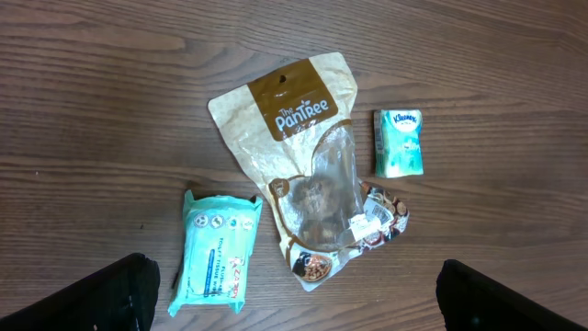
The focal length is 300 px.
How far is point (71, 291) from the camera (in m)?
0.067
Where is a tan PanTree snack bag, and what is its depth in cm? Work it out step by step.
Position in the image: (282, 119)
Edges: (271, 72), (360, 252)
Size in pixels = sqrt((360 - 271)**2 + (252 - 72)**2) = 201 px
Actual size ~ 21.0 cm
Depth = focal length * actual size / size in pixels = 300 * 21.0 / 201 = 31.3 cm
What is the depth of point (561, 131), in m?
0.438
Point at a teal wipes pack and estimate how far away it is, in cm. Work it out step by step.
Position in the image: (221, 217)
Edges: (208, 303), (224, 196)
Size in pixels = sqrt((224 - 208)**2 + (303 - 196)**2) = 108 px
Actual size ~ 10.8 cm
Depth = focal length * actual size / size in pixels = 300 * 10.8 / 108 = 30.0 cm
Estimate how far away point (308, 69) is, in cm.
29.4
